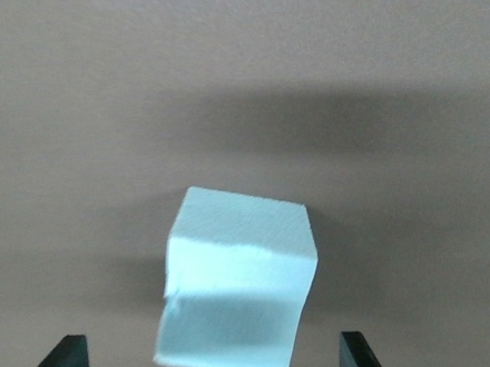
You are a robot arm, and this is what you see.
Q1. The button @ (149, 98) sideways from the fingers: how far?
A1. Not in this picture

Q2. In this image, how far are the gripper's fingertips from the blue block @ (237, 283)?
A2. 3.3 cm

